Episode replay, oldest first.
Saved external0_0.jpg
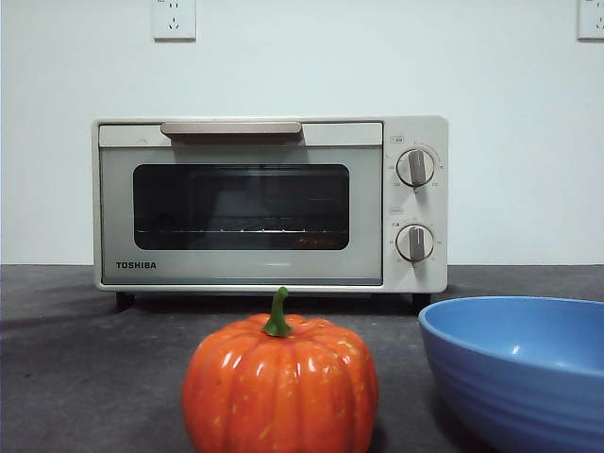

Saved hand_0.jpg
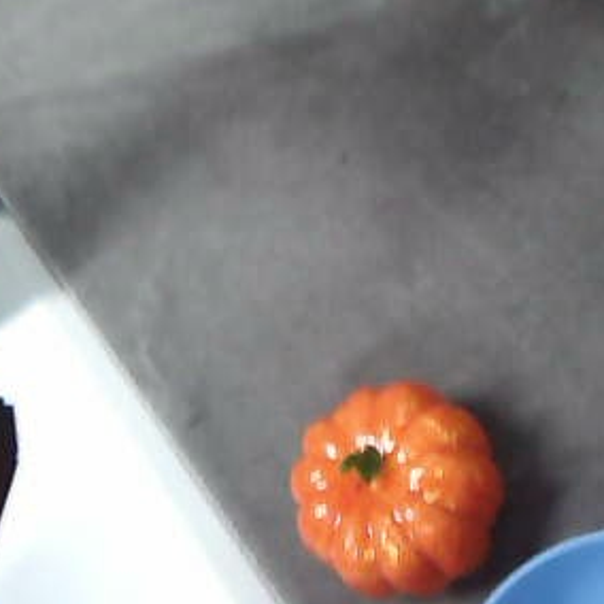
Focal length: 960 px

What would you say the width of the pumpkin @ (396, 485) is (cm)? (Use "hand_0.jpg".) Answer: 8.4
